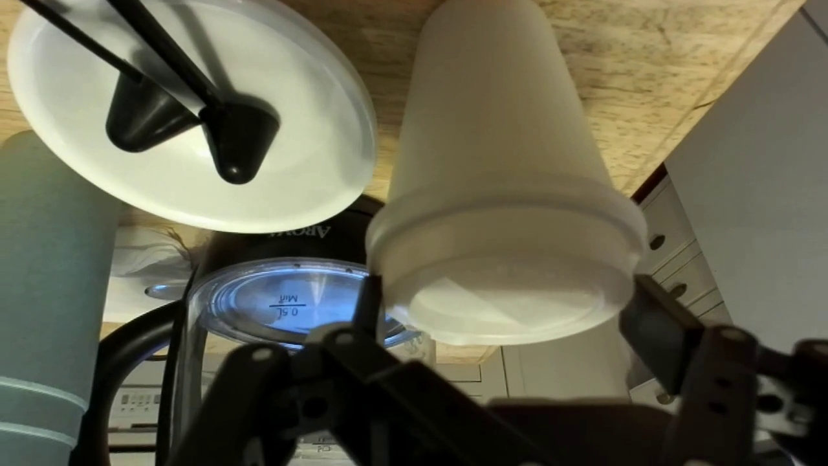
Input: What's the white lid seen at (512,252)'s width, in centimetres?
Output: 7.8 centimetres.
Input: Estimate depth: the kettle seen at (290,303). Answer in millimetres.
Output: 297 millimetres.
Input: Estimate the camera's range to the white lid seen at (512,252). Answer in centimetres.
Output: 12.1 centimetres.
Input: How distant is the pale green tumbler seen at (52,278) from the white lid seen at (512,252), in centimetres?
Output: 21.2 centimetres.
